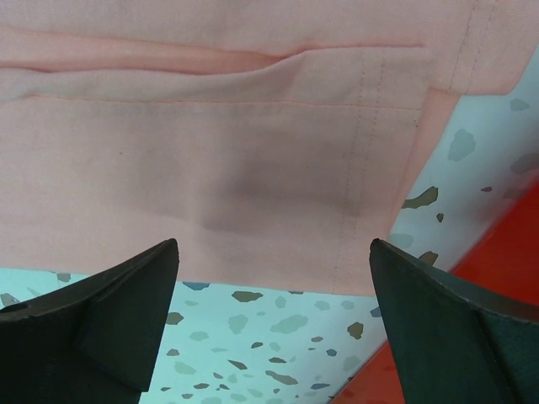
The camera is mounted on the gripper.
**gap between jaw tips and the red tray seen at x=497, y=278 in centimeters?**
approximately 11.0 cm

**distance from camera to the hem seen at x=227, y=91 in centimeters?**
approximately 13.8 cm

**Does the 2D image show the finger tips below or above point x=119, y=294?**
above

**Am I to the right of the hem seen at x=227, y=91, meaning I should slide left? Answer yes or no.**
yes

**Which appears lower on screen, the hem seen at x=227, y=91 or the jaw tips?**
the jaw tips

